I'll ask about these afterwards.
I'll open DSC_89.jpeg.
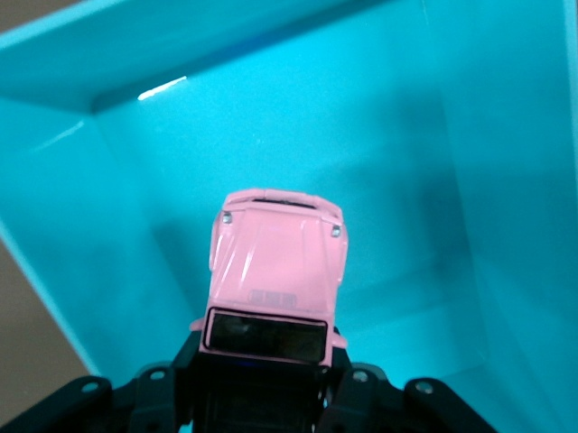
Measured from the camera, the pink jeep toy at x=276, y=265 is 13.6 cm away.
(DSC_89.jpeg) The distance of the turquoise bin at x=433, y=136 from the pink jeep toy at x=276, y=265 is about 15.8 cm.
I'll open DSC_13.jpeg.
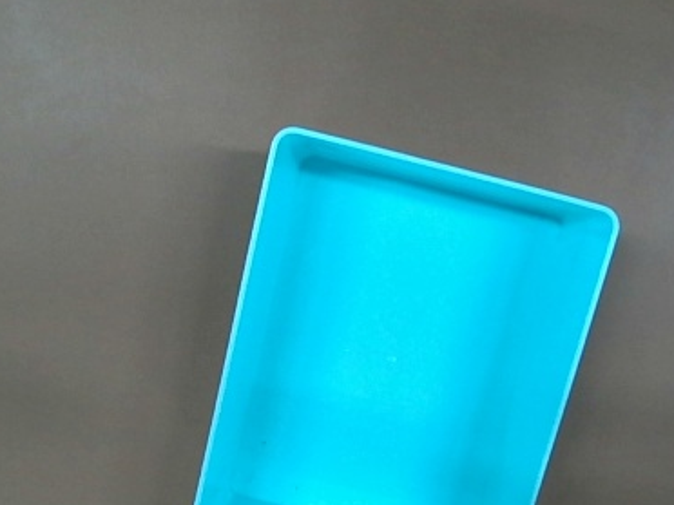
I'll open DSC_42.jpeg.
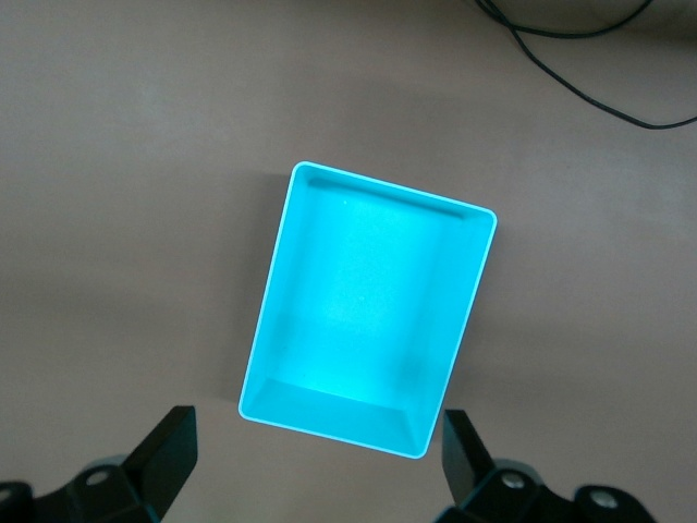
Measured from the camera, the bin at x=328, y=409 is 57.9 cm away.
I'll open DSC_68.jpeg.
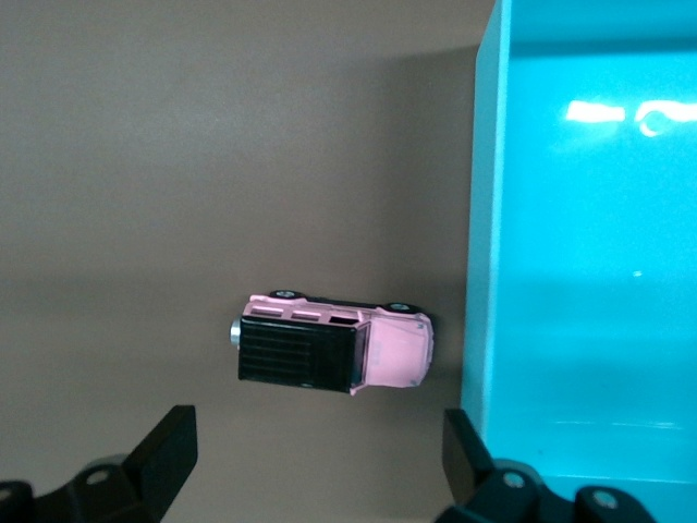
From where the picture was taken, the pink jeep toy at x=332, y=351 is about 25.3 cm away.
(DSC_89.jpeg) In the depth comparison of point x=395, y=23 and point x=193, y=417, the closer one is point x=193, y=417.
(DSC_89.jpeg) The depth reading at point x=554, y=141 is 14.7 cm.
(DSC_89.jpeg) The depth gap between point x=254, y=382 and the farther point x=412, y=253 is 13.0 cm.
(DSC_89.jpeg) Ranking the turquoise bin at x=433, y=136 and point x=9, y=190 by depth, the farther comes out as the turquoise bin at x=433, y=136.
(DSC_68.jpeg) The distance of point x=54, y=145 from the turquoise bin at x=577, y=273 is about 37.5 cm.
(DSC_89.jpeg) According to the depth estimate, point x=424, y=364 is 29.4 cm from the camera.
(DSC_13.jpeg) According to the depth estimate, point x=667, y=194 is 56.3 cm from the camera.
